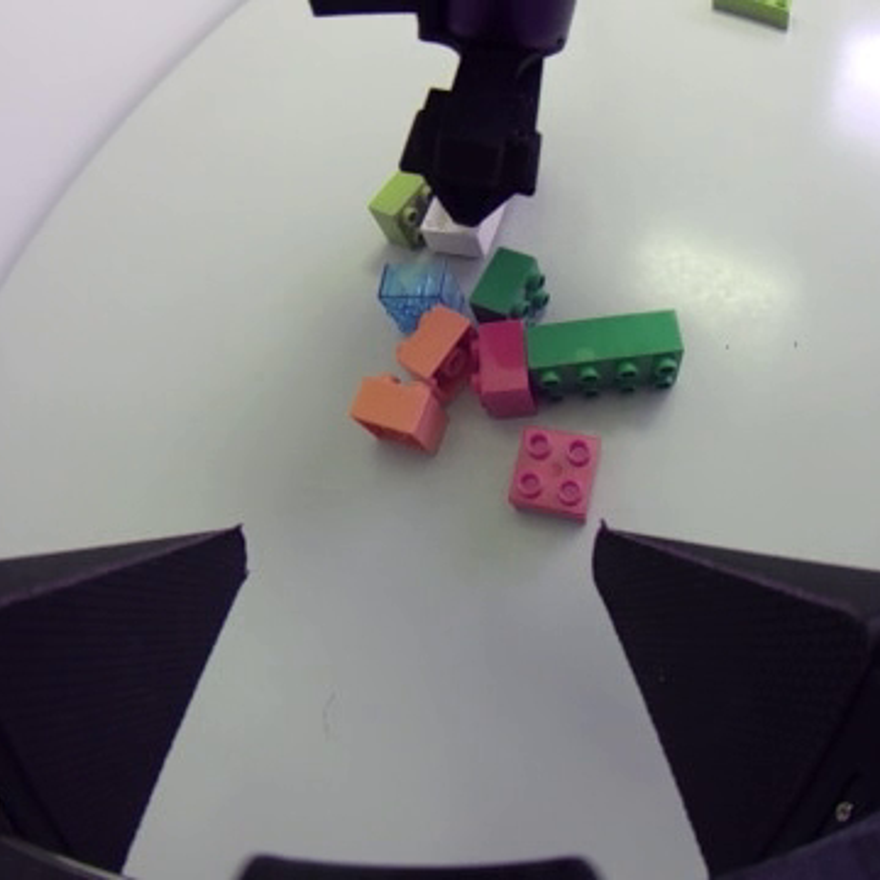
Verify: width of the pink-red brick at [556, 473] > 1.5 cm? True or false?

true

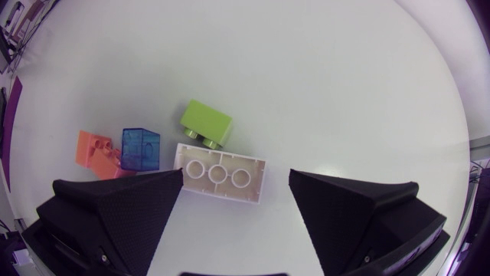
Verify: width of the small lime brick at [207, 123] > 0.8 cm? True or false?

true

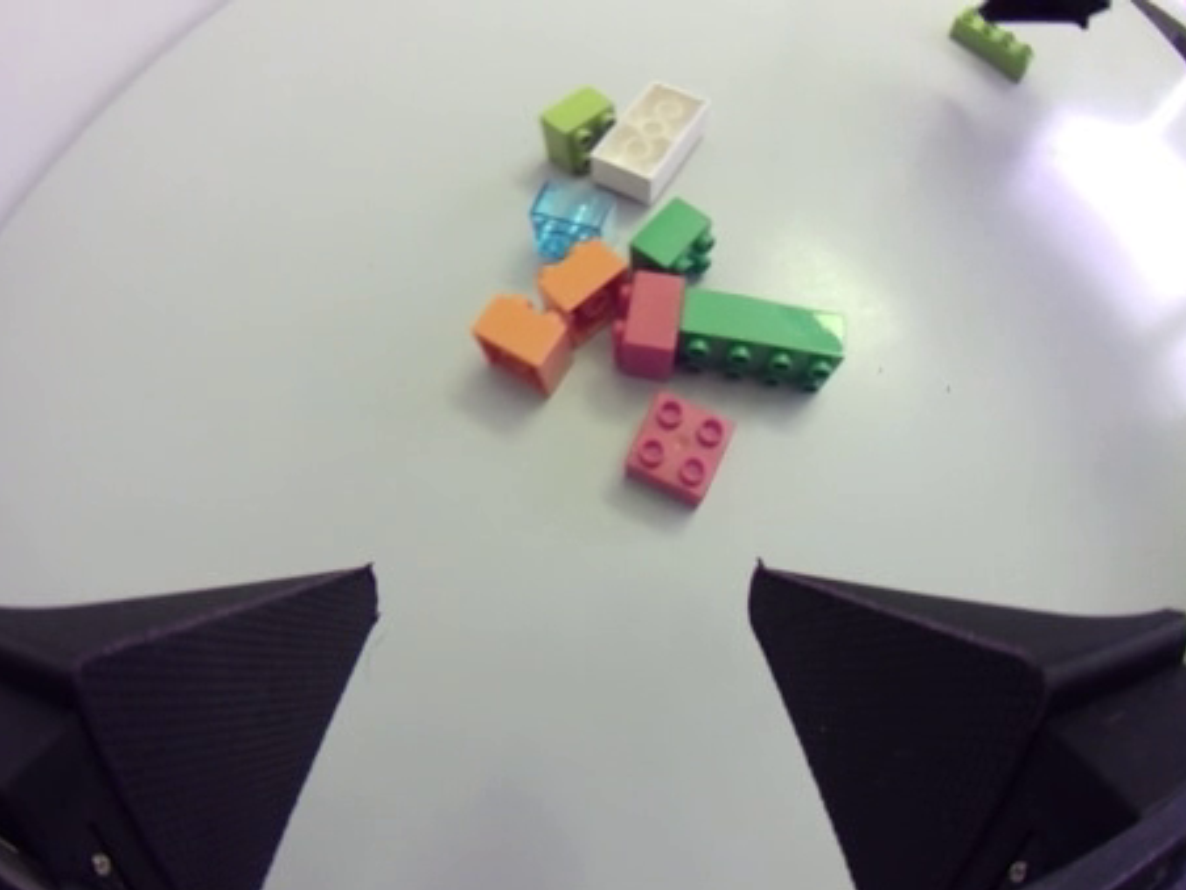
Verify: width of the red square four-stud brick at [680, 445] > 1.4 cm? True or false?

true

